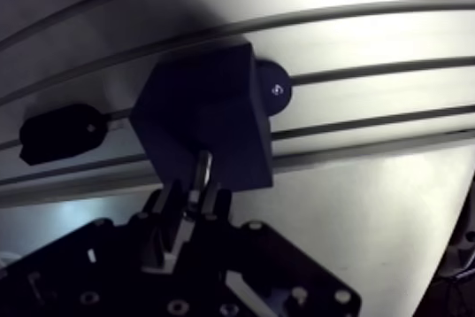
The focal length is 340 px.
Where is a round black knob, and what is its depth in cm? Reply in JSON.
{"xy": [271, 88], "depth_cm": 23.7}
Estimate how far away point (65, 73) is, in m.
0.251
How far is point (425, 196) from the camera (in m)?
0.322
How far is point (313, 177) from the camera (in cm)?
30.7
